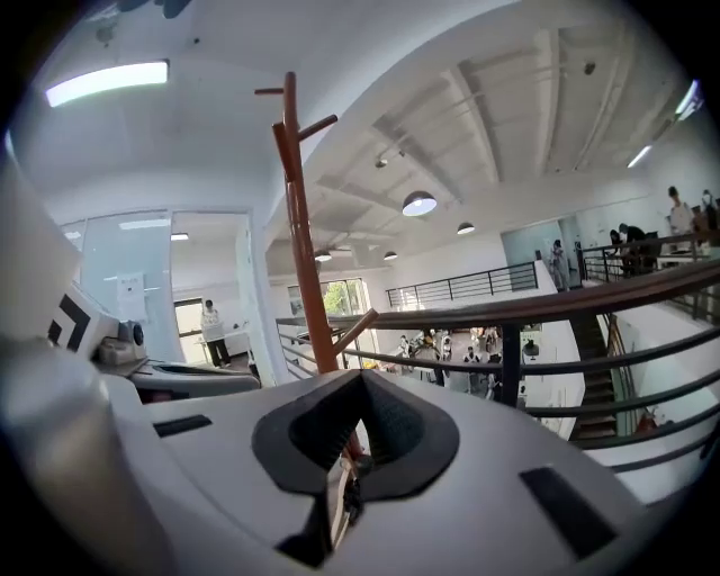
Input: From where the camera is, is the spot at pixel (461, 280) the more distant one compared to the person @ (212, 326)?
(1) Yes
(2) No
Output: 1
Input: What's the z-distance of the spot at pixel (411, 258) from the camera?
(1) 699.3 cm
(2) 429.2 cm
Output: 1
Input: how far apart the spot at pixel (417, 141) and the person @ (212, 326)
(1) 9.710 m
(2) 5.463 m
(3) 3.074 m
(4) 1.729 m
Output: 2
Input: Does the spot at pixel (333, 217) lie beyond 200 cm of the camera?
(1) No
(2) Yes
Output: 2
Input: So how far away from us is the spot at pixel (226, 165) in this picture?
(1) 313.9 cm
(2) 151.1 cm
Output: 2
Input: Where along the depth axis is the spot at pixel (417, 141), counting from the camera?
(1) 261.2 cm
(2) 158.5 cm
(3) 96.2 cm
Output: 1
